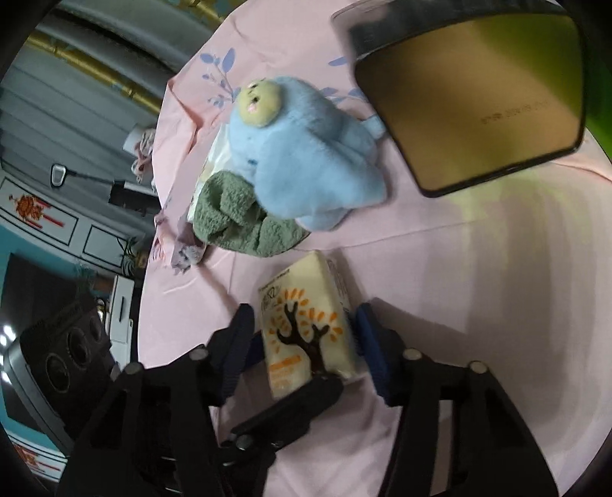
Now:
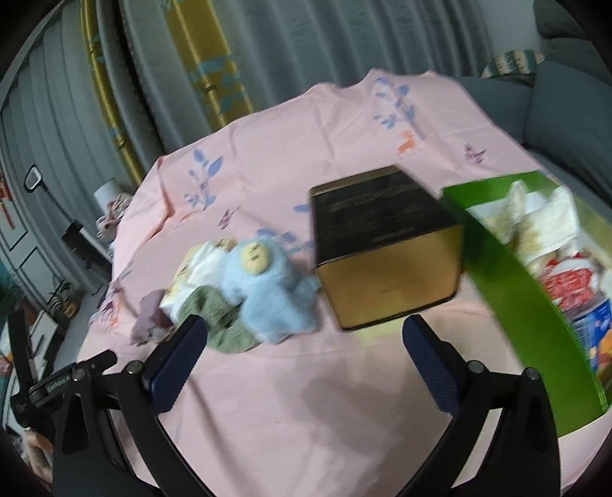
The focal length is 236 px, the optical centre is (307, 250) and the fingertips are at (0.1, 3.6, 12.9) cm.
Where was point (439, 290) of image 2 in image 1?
[559, 130]
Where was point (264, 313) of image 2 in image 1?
[293, 182]
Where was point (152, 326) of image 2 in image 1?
[181, 247]
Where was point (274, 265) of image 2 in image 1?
[292, 104]
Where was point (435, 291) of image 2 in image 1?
[555, 131]
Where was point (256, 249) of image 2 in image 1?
[257, 86]
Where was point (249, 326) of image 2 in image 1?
[271, 209]
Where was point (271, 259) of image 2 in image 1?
[284, 97]
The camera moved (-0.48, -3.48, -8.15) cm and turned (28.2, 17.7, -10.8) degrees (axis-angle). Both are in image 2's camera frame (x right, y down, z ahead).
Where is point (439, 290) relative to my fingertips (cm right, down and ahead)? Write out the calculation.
In image 1: (559, 130)
Lens distortion: too large to triangulate
Depth by eye ≈ 18.7 cm
Right of the camera ≈ 11.9 cm
Down from the camera ≈ 3.6 cm
Offset = (right, down, depth) - fingertips = (11.9, 3.6, 18.7) - (0.1, 3.6, 12.9) = (11.8, 0.0, 5.8) cm
Between the fingers? no
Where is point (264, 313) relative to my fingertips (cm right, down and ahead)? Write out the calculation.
In image 1: (293, 182)
Lens distortion: small
With the camera's turn undone = (293, 182) rotated by (-28.2, -17.7, 10.8) degrees = (219, 292)
Shift in x = 219 - 264 = -45 px
Pixels from centre = 219 - 307 = -88 px
Depth = (focal length × move right - pixels from centre × move ahead) / shift = (236 × (-0.48) - (-88) × (-8.15)) / (-45) = (-113.28 - 717.2) / (-45) = -830.48 / (-45) = 18.5 cm
Right of the camera ≈ -3.4 cm
Down from the camera ≈ 5.1 cm
Offset = (right, down, depth) - fingertips = (-3.4, 5.1, 18.5) - (0.1, 3.6, 12.9) = (-3.5, 1.5, 5.6) cm
Between the fingers? no
